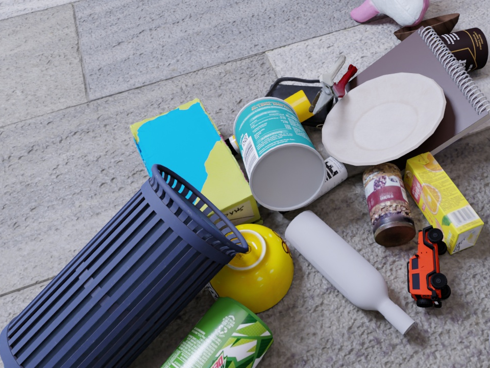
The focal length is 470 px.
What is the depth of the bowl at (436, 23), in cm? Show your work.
Opposite edges: (393, 34), (458, 18)
Actual span ≈ 12.2 cm
Span in pixels = √((458 - 393)² + (34 - 18)²) = 67 px
Distance = focal length · actual span / span in pixels = 470 · 12.2 / 67 = 85.6 cm
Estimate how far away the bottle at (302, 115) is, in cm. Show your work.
Opposite edges: (229, 148), (309, 101)
Actual span ≈ 14.5 cm
Span in pixels = √((309 - 229)² + (148 - 101)²) = 93 px
Distance = focal length · actual span / span in pixels = 470 · 14.5 / 93 = 73.3 cm
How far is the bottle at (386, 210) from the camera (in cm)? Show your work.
Opposite edges: (379, 164), (397, 246)
Actual span ≈ 11.6 cm
Span in pixels = √((397 - 379)² + (246 - 164)²) = 84 px
Distance = focal length · actual span / span in pixels = 470 · 11.6 / 84 = 64.9 cm
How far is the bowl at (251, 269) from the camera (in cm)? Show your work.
Opposite edges: (275, 232), (241, 303)
Actual span ≈ 10.2 cm
Span in pixels = √((275 - 241)² + (303 - 232)²) = 79 px
Distance = focal length · actual span / span in pixels = 470 · 10.2 / 79 = 60.7 cm
